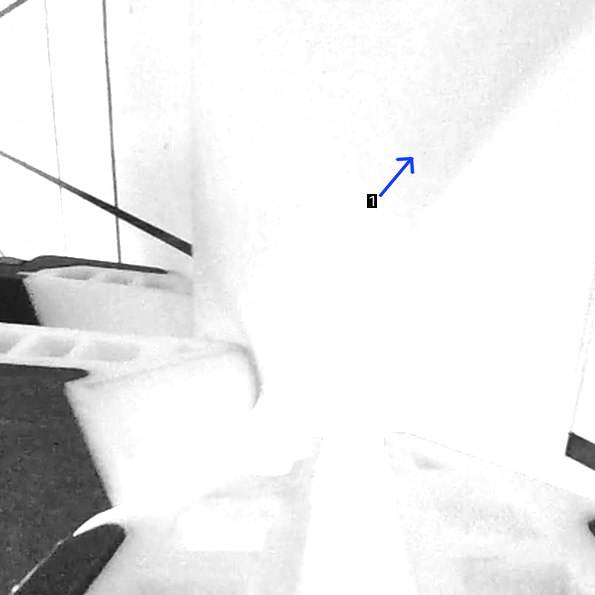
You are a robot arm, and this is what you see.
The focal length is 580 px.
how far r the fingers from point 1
about 2.0 in
